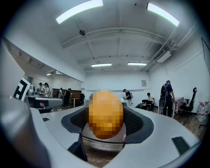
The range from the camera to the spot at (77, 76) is 3.62 metres.
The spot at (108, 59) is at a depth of 3.48 metres.
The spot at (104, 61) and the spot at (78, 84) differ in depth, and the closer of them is the spot at (104, 61).
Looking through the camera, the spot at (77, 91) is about 4.81 metres away.
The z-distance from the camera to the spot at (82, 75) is 4.32 metres.
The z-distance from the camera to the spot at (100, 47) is 2.55 metres.
